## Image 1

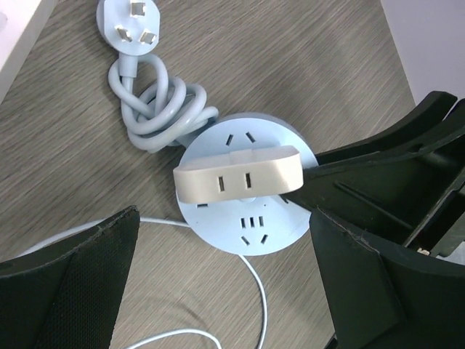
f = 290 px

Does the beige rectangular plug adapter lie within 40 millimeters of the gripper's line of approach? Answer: yep
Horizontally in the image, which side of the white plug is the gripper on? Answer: right
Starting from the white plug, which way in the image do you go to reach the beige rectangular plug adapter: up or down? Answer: down
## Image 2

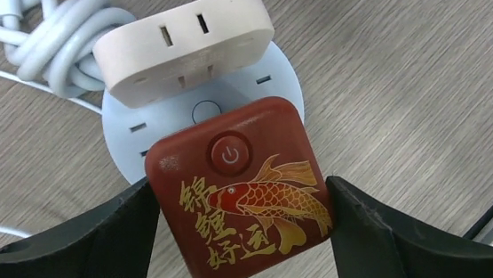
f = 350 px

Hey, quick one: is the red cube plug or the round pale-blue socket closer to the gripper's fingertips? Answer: red cube plug
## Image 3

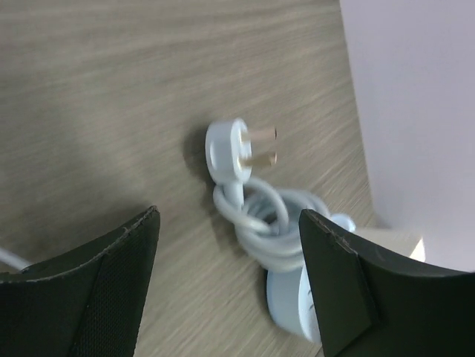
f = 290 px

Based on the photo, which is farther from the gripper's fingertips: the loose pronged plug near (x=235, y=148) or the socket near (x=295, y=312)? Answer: socket
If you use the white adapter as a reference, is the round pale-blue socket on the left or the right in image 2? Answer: right
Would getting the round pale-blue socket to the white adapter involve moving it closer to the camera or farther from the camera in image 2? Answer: closer
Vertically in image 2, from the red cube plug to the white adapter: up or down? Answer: up
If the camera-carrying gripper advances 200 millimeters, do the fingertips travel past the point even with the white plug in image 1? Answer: yep
